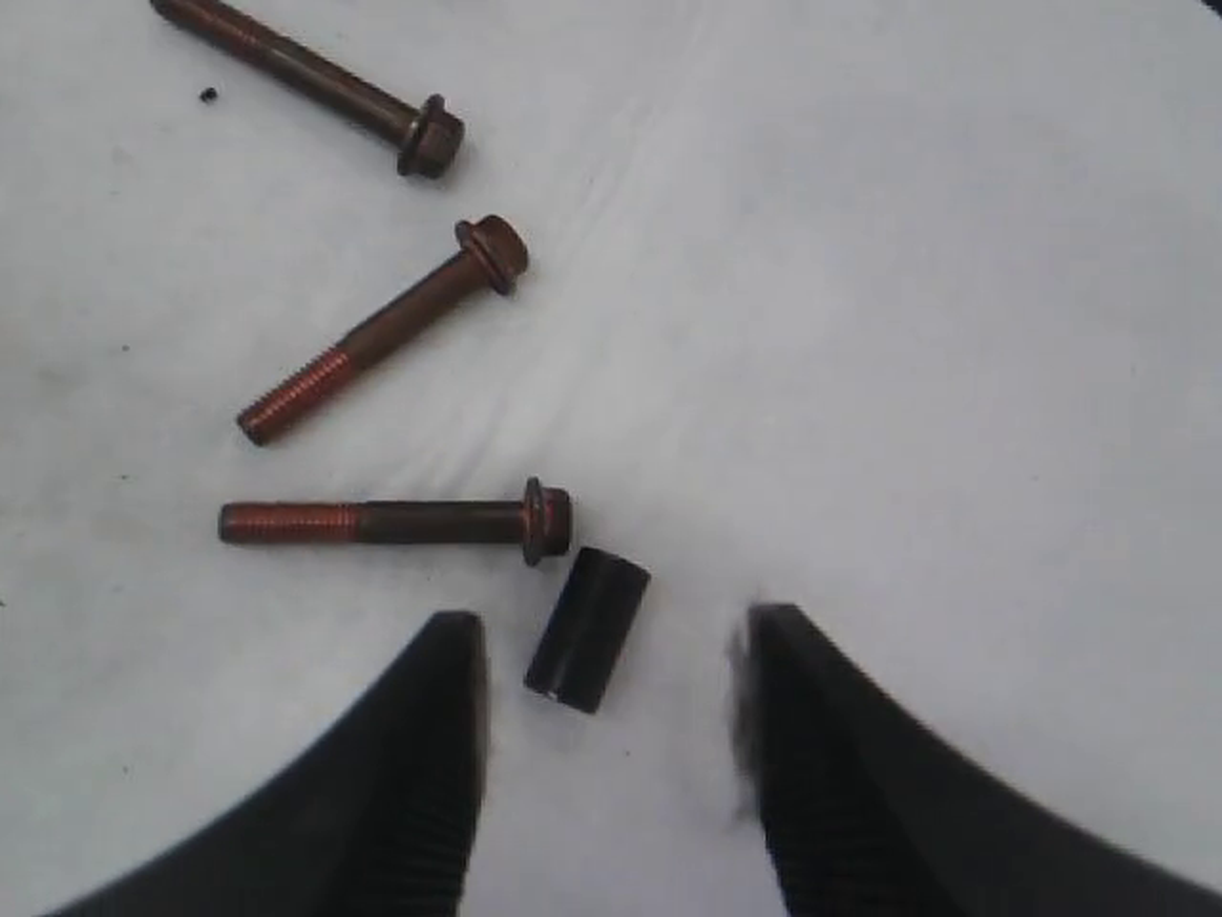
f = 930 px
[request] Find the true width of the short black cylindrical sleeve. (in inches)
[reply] Around 0.7 in.
